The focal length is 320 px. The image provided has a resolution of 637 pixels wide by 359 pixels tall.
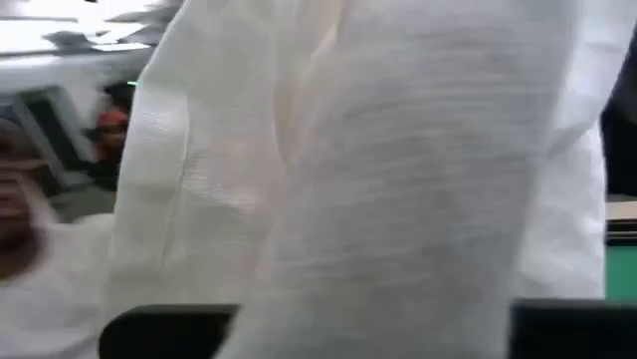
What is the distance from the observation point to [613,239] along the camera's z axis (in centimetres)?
67.1

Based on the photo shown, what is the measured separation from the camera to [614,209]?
2.485ft
